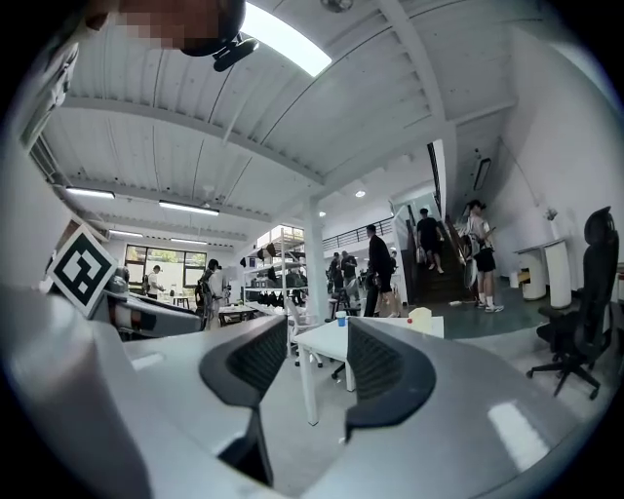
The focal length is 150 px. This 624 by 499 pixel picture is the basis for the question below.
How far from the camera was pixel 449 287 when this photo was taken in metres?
2.57

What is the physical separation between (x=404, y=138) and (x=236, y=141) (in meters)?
2.07

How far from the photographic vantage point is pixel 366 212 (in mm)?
6665

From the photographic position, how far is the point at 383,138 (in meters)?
1.66

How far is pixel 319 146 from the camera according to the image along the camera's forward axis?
1817mm

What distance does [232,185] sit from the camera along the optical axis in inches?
93.81

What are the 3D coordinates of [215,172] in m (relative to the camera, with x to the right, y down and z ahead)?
(-1.637, -1.189, 1.989)

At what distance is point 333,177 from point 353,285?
1842 mm

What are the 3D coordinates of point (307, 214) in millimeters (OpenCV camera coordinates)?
(-148, -549, 2590)

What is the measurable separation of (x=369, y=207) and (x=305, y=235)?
5.10 m

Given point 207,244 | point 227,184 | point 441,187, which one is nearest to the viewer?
point 227,184

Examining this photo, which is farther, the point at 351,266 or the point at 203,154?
the point at 351,266

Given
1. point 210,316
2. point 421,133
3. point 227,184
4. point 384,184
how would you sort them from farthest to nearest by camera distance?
point 384,184 > point 227,184 > point 210,316 > point 421,133

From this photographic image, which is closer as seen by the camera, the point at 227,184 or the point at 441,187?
the point at 227,184

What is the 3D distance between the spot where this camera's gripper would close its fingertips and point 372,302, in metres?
1.52

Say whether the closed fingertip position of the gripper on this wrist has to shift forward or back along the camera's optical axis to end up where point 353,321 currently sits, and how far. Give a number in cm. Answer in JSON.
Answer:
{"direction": "back", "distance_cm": 1.9}

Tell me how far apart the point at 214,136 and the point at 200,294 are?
7.682 feet

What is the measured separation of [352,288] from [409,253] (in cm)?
189.9

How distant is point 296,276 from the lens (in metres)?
2.34

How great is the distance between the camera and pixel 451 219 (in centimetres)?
365.1

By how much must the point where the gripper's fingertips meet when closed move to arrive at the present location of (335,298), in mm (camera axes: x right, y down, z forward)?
(349, 860, 2309)

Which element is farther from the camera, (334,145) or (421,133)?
(334,145)

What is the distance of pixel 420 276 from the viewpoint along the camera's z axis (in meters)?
3.42

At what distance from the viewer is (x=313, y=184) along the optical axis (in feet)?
8.49

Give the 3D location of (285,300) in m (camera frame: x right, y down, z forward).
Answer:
(-0.418, 0.753, 1.905)

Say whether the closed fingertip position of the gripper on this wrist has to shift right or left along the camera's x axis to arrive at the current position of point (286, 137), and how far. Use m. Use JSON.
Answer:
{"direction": "left", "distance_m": 0.374}

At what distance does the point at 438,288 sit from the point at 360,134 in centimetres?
358.4
